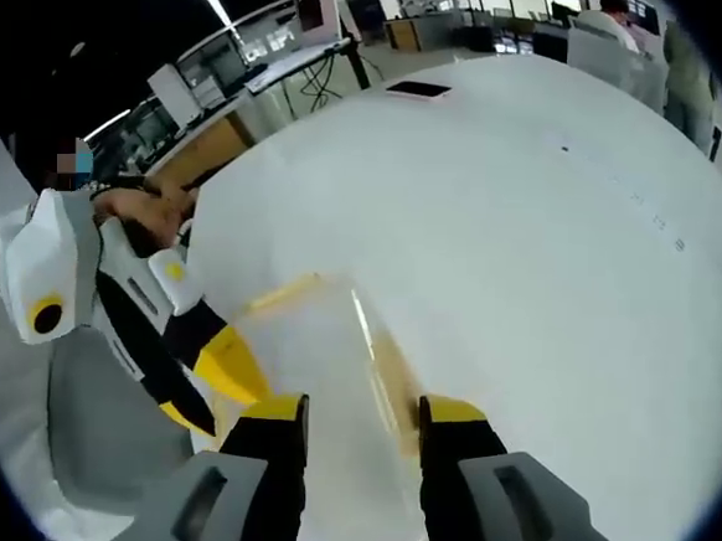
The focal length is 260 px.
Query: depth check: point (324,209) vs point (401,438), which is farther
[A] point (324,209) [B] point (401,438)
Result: A
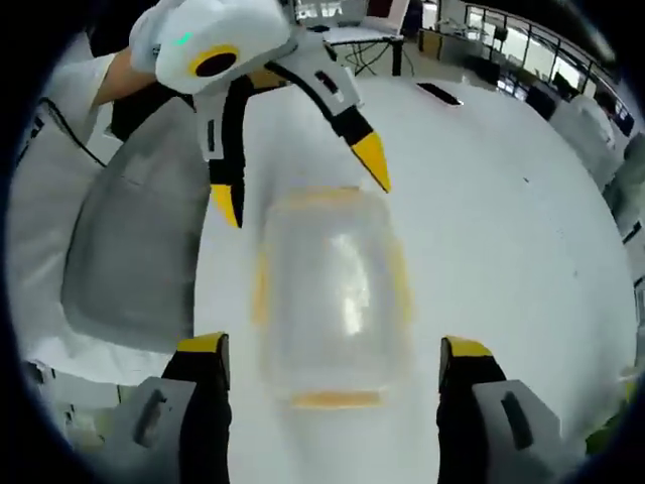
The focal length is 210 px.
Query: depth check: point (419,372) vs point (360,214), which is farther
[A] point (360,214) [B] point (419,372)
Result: A
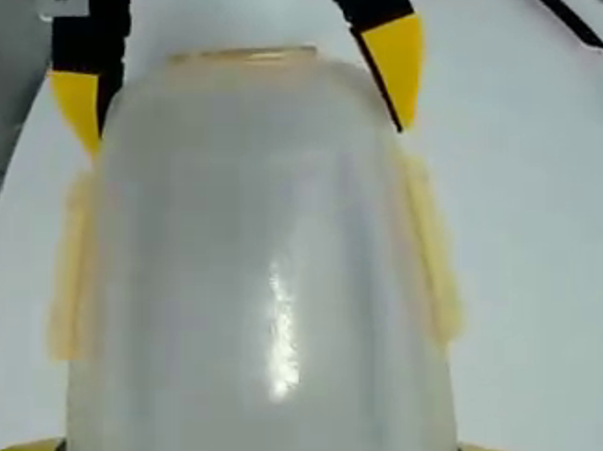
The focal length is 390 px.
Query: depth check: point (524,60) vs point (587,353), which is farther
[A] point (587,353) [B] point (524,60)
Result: B
